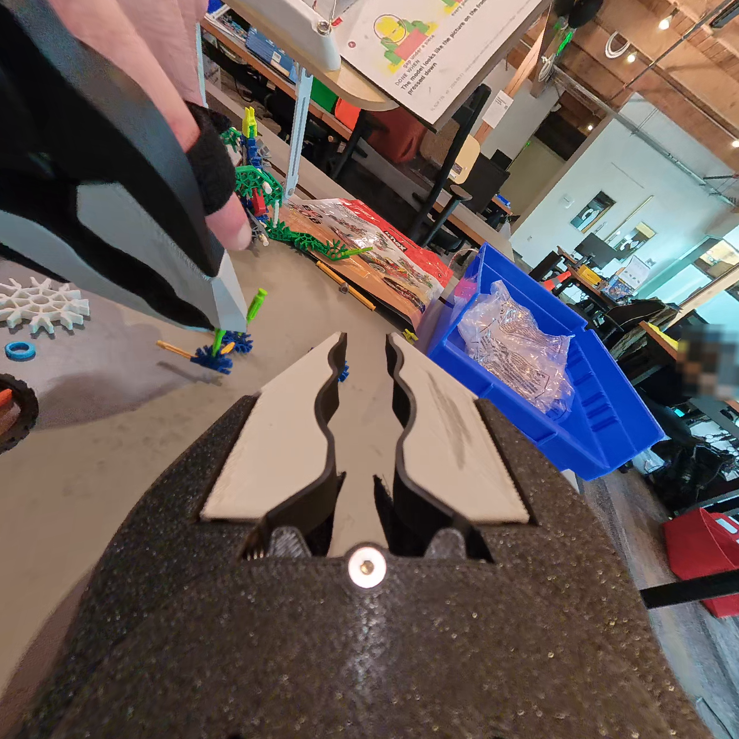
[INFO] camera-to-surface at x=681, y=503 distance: 89.7 inches
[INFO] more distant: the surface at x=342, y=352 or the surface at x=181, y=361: the surface at x=181, y=361
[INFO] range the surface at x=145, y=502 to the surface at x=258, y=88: 88.7 inches
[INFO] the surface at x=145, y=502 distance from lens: 2.6 inches
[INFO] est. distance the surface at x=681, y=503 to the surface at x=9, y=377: 133.7 inches
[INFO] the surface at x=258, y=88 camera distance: 64.6 inches
